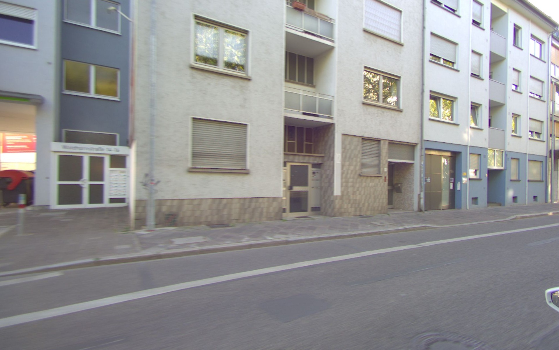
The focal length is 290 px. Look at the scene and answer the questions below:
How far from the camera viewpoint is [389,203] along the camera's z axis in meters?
14.7

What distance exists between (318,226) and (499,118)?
1682cm

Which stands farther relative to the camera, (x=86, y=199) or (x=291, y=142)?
(x=291, y=142)

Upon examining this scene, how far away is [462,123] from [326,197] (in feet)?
32.7

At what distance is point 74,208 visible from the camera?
34.8 feet

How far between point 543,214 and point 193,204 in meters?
16.8

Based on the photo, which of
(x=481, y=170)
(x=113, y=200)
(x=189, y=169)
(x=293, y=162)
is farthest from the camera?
(x=481, y=170)

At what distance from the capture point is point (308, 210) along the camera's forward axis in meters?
11.4

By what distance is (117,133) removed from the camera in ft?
42.2

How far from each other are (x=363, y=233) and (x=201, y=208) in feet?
15.9

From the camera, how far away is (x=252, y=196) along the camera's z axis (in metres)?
9.33

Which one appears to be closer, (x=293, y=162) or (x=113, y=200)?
(x=293, y=162)

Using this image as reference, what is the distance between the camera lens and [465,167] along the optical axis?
52.2ft

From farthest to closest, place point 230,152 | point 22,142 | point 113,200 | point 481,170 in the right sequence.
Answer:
1. point 22,142
2. point 481,170
3. point 113,200
4. point 230,152

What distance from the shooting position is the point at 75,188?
11127 millimetres

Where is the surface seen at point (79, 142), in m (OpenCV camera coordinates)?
(-7.84, -1.30, 11.13)

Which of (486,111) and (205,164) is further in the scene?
(486,111)

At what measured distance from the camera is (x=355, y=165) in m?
11.7

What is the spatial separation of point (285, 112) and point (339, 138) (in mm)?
2553

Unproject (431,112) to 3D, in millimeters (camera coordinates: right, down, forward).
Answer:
(8873, -3657, 16954)

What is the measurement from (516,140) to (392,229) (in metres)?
16.0

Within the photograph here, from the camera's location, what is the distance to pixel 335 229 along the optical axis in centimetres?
826

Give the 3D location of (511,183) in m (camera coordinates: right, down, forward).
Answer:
(15.00, 0.37, 18.72)
